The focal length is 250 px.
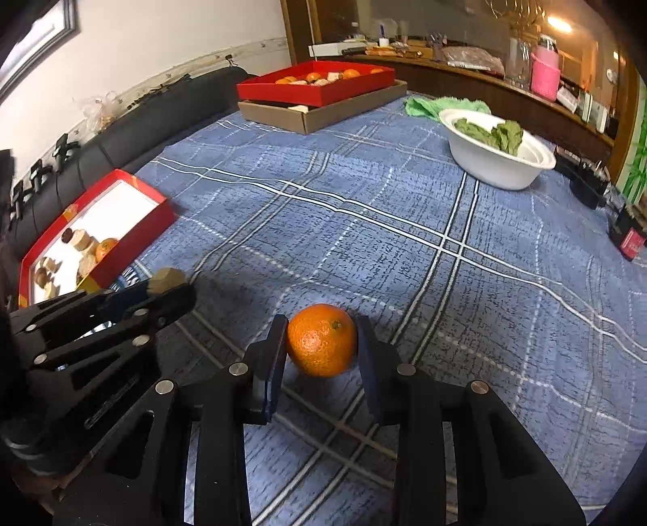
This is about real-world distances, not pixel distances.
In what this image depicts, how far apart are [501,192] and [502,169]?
2.8 cm

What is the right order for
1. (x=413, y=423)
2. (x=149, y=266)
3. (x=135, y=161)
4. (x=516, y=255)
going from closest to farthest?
(x=413, y=423) < (x=516, y=255) < (x=149, y=266) < (x=135, y=161)

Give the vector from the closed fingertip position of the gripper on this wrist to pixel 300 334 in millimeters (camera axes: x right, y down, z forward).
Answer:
(-10, -7, -28)

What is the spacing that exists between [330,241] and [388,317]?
0.241ft

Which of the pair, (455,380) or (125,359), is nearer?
(125,359)

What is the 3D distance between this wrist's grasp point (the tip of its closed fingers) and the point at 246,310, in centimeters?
5.5

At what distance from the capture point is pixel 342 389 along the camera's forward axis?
0.117 m

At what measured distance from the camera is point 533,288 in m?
0.133

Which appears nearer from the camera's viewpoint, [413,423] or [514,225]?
[413,423]

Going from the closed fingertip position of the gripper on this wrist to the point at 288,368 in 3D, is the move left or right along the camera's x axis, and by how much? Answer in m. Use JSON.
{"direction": "left", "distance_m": 0.018}

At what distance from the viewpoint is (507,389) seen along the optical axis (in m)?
0.098

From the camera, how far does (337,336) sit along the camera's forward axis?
0.099 m

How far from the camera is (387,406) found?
6.5 centimetres

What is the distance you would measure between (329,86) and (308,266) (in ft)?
0.980

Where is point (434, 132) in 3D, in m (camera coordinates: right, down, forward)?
(0.172, -0.199, 0.308)

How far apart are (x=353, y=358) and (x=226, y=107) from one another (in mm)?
1299

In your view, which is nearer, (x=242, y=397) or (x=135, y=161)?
(x=242, y=397)

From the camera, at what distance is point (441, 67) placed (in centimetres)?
47.4

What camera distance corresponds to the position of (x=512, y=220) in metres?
0.176

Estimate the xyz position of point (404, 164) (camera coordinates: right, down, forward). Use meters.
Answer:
(0.092, -0.109, 0.247)

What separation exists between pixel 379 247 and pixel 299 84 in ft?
1.005

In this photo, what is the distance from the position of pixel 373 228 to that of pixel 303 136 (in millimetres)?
217

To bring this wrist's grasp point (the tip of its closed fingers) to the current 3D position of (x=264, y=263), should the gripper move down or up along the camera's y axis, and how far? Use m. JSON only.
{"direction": "up", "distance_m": 0.037}

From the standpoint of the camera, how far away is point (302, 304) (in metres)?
0.152

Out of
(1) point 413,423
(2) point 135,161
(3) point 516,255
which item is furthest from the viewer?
(2) point 135,161

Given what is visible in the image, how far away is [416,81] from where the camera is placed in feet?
1.853

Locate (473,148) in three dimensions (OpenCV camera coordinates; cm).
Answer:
(15.1, -11.4, 19.2)
